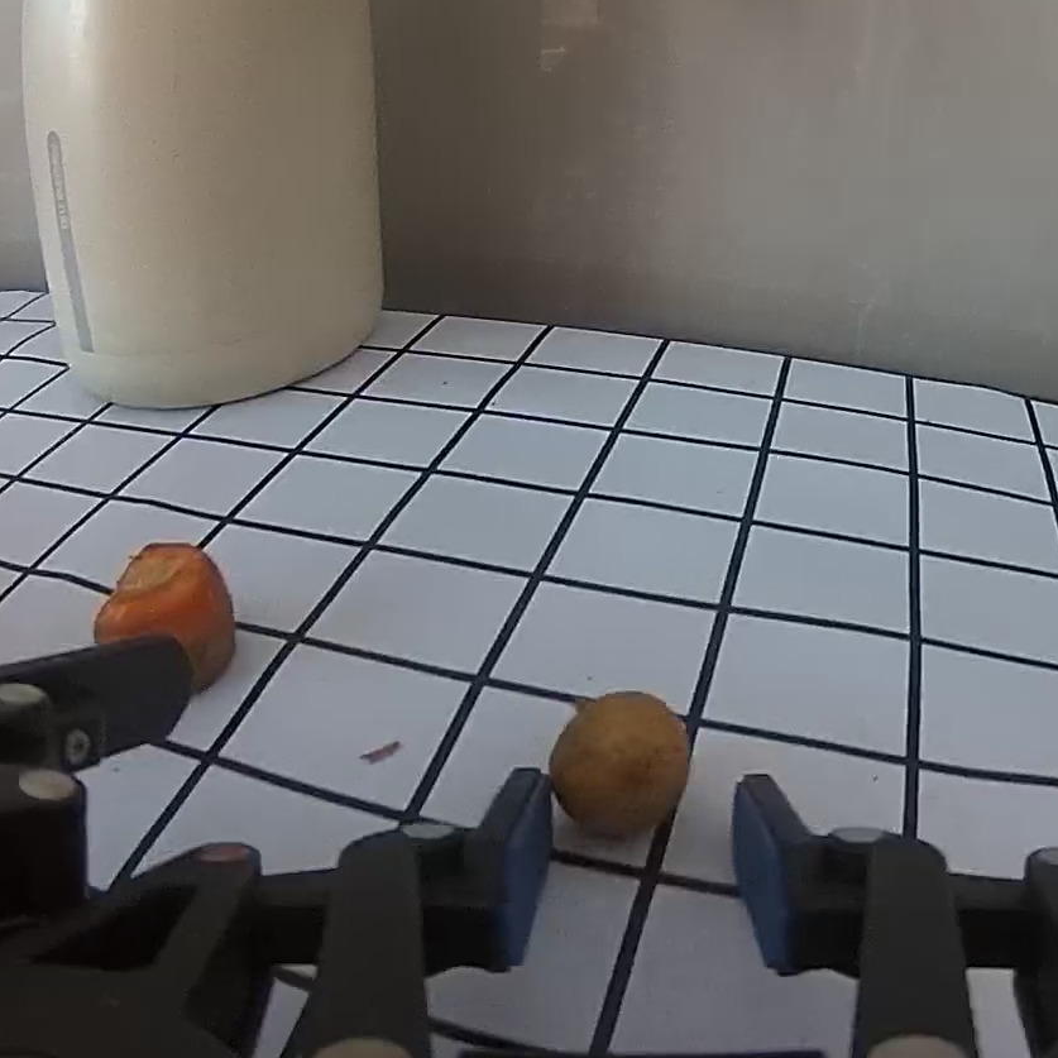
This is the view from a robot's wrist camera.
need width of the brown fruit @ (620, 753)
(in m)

0.024 meters

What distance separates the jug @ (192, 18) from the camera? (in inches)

9.3 inches

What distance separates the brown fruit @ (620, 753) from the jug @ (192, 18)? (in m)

0.259 meters

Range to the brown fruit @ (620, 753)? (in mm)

155 millimeters

